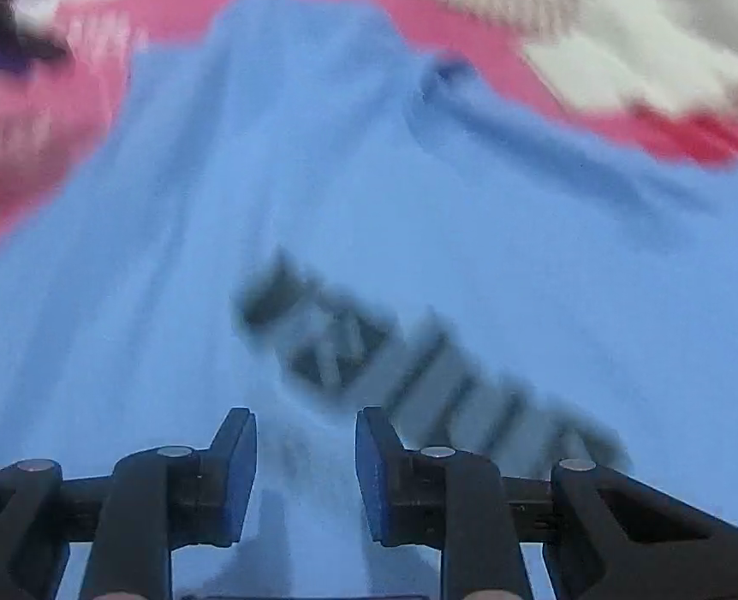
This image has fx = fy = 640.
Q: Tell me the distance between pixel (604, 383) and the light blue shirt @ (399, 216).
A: 12.5 cm
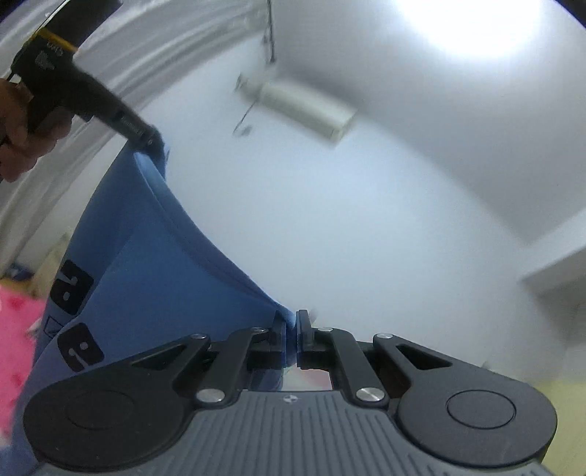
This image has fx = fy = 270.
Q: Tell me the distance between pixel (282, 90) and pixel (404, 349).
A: 219.2 cm
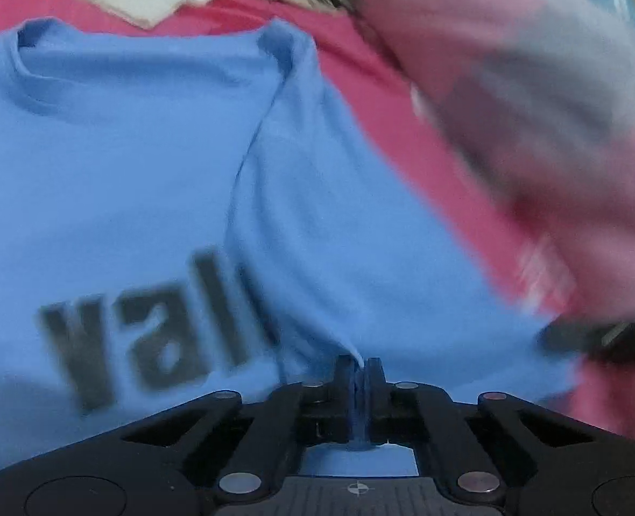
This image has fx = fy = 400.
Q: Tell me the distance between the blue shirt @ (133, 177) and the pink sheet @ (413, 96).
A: 31.3 cm
